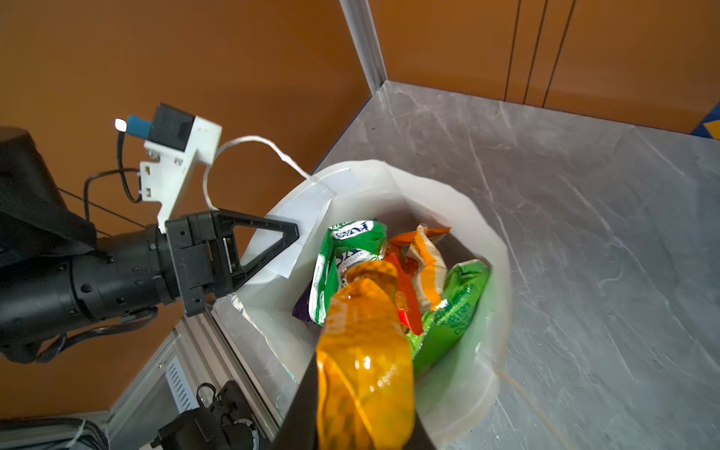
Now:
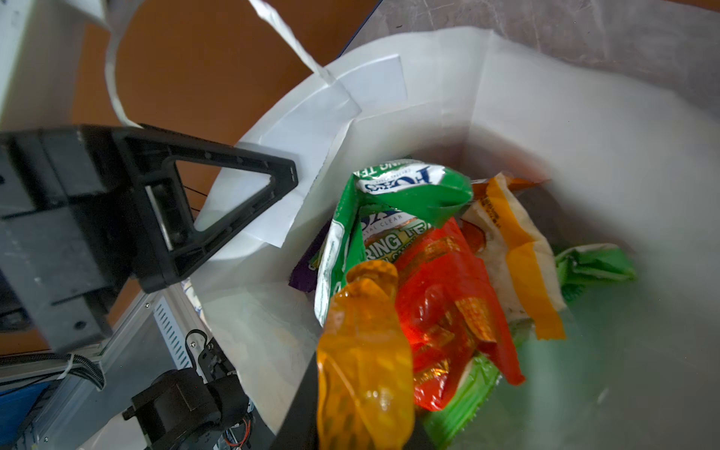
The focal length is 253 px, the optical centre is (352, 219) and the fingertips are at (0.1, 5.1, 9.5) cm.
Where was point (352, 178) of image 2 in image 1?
[328, 230]
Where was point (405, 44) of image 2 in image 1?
[351, 164]
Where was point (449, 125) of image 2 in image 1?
[393, 198]
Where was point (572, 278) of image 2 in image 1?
[461, 282]
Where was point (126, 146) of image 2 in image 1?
[217, 219]
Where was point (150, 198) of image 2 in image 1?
[225, 244]
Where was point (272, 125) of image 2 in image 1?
[284, 205]
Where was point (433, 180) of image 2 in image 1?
[369, 228]
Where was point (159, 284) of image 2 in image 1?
[223, 292]
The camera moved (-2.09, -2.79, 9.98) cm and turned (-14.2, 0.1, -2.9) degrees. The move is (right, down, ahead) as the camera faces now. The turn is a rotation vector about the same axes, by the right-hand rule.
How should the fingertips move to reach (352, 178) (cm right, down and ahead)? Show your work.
In image 1: (328, 230)
Lens distortion: small
Corrected for the turn = (328, 230) rotated by (14.2, -0.1, 2.9) degrees = (328, 165)
Shift in x = 328 - 352 = -24 px
Pixels from centre = 328 - 352 = -24 px
Depth = (focal length × move right - pixels from centre × move ahead) / shift = (253 × (-2.09) - (-24) × 9.98) / (-24) = (-528.77 - (-239.52)) / (-24) = -289.25 / (-24) = 12.1 cm
Right of the camera = (x - centre x) × depth / focal length = (352 - 352) × 12.1 / 253 = 0.0 cm
Down from the camera = (y - centre y) × depth / focal length = (178 - 219) × 12.1 / 253 = -2.0 cm
From the fingertips = (right, down, depth) - fingertips = (0.0, -2.0, 12.1) - (0.1, 5.1, 9.5) = (-0.1, -7.1, 2.6) cm
If I closed now, would that point be between the fingertips? no
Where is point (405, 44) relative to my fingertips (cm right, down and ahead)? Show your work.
In image 1: (351, 164)
Lens distortion: small
Corrected for the turn = (351, 164) rotated by (14.2, -0.1, 2.9) degrees = (355, 93)
Shift in x = 355 - 405 = -50 px
Pixels from centre = 355 - 352 = 3 px
Depth = (focal length × move right - pixels from centre × move ahead) / shift = (253 × (-2.09) - 3 × 9.98) / (-50) = (-528.77 - 29.94) / (-50) = -558.71 / (-50) = 11.2 cm
Right of the camera ≈ 2.4 cm
Down from the camera ≈ -7.2 cm
From the fingertips = (right, down, depth) - fingertips = (2.4, -7.2, 11.2) - (0.1, 5.1, 9.5) = (2.3, -12.3, 1.7) cm
If I closed now, would that point be between the fingertips? no
